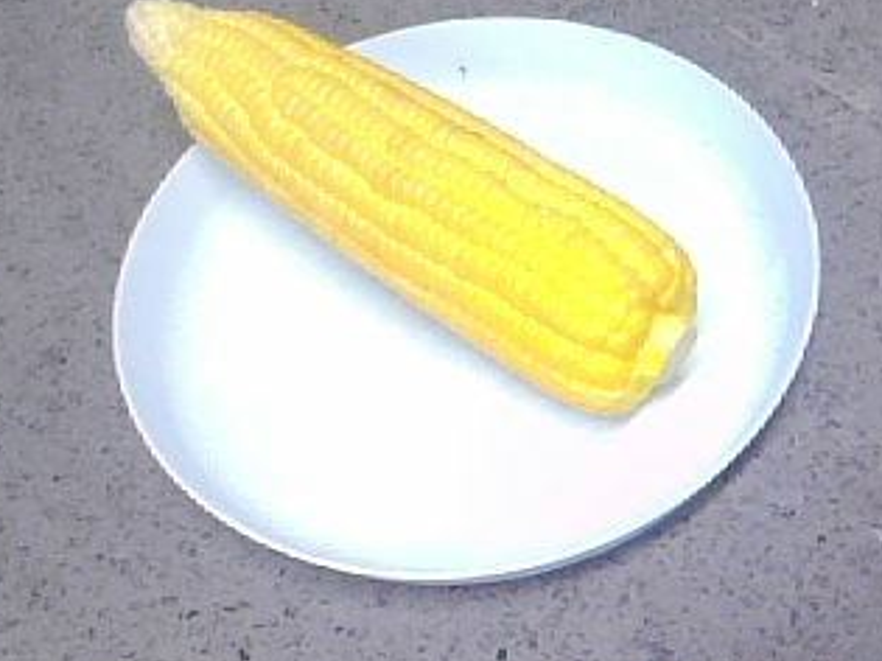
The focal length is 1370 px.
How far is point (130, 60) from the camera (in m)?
0.435
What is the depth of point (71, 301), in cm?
38.7
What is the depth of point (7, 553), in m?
0.347
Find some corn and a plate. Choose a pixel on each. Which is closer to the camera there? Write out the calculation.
Corn: at (533, 261), depth ≈ 32.0 cm
Plate: at (315, 410), depth ≈ 35.8 cm
Depths: 32.0 < 35.8
Answer: corn
